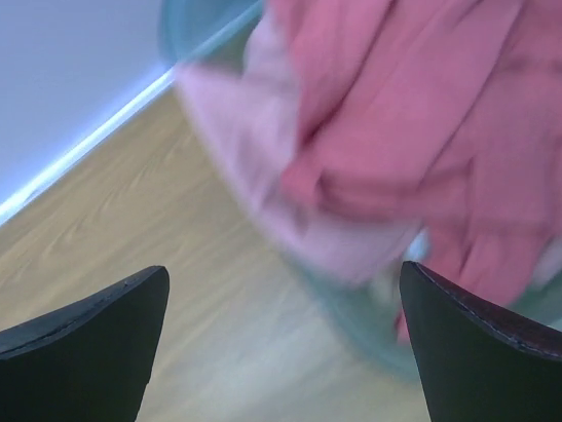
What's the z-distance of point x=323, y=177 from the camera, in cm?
23.8 cm
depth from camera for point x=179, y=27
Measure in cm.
37.6 cm
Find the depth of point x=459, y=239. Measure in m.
0.243 m
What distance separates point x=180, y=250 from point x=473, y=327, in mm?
329 mm
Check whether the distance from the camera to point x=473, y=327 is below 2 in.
no
